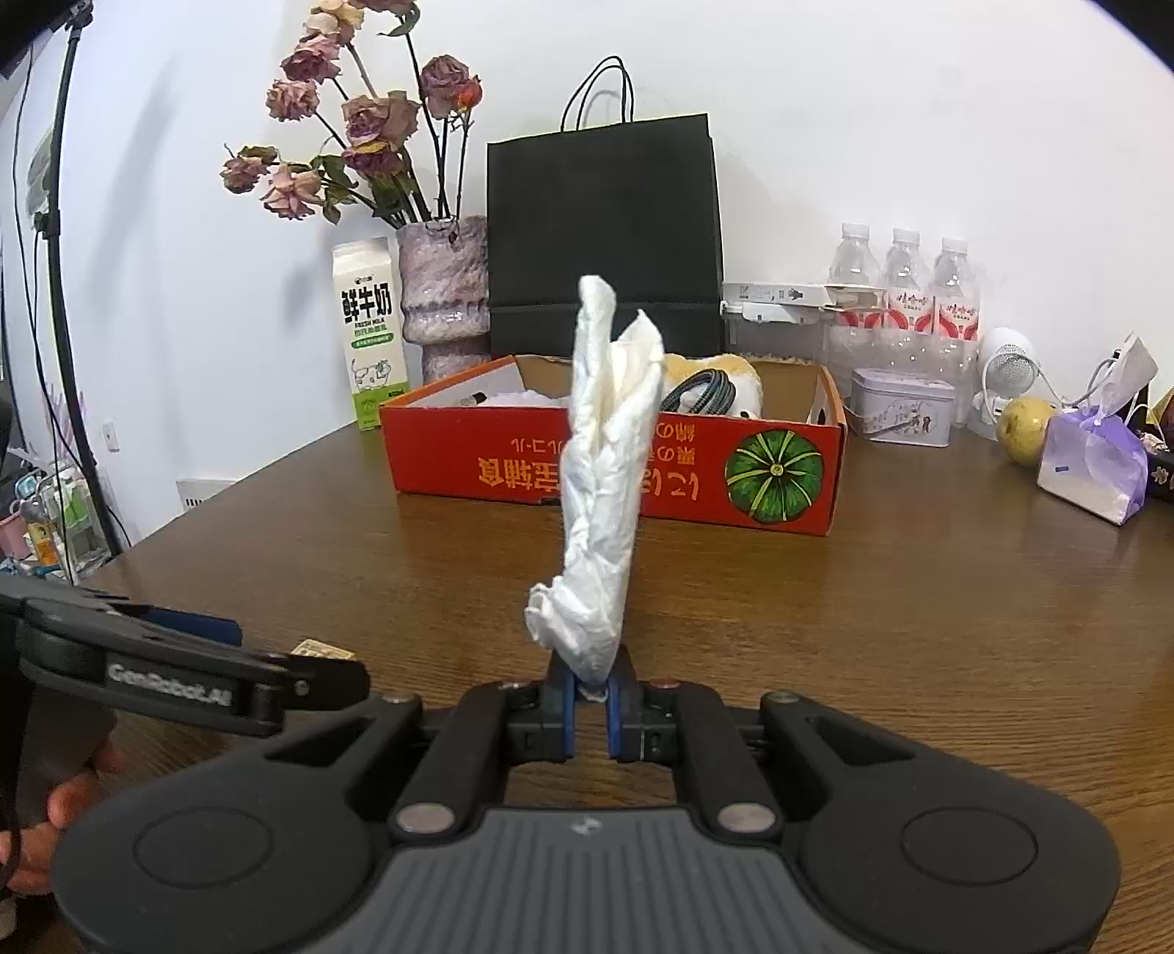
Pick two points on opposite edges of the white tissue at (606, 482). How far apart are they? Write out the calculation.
True size ≈ 1.5 cm
Edges: (561, 475), (639, 488)
Size in the image = √((639 - 561)² + (488 - 475)²) = 79 px
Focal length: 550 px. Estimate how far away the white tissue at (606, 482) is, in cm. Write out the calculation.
Depth = focal length · true size / size in the image = 550 · 1.5 / 79 = 10.4 cm
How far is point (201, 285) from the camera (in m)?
0.79
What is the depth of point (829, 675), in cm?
20.5
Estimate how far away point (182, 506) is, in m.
1.08
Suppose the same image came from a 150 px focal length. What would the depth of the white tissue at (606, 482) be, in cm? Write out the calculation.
Depth = focal length · true size / size in the image = 150 · 1.5 / 79 = 2.8 cm
